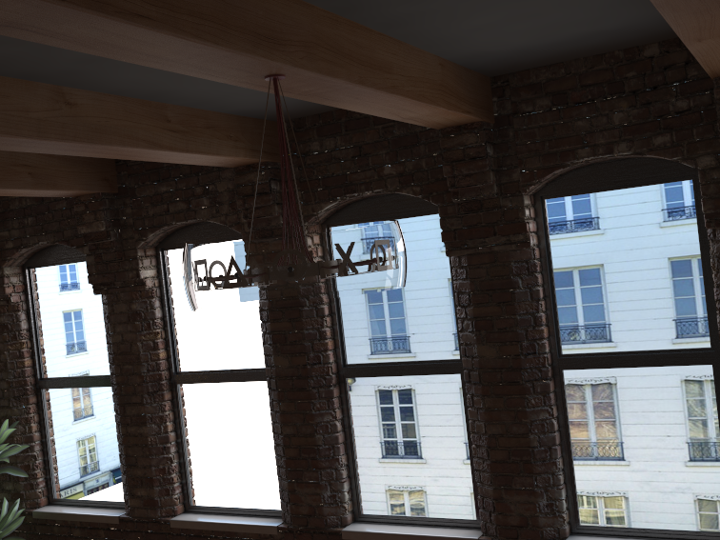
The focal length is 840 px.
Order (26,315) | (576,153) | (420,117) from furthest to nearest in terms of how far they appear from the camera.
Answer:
(26,315)
(576,153)
(420,117)

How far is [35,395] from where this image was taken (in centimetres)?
706

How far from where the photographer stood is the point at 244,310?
6.05m

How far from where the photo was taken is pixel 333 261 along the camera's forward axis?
270 cm

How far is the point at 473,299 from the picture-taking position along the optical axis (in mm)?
5003

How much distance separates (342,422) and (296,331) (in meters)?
0.68

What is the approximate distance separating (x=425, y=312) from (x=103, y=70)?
99.6 inches

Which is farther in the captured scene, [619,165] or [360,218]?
[360,218]

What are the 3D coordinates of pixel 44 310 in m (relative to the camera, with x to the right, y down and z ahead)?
(-2.62, 0.33, 7.03)

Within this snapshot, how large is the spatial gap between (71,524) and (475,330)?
3.82m

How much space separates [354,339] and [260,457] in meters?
1.17

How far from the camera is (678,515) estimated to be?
15.4 ft

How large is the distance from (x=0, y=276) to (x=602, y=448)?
4.88 meters

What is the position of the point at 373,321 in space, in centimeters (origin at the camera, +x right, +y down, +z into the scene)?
(9, 34, 555)

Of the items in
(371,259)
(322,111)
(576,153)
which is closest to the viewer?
(371,259)

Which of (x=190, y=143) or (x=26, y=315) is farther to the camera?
(x=26, y=315)

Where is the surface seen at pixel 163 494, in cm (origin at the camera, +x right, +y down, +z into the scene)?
(-146, 167, 631)

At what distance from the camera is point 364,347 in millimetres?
5602

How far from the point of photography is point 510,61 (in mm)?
4468

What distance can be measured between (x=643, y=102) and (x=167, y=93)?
8.17 feet

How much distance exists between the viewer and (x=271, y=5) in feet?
9.46

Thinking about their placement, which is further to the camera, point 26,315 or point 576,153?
point 26,315

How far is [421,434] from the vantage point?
541cm
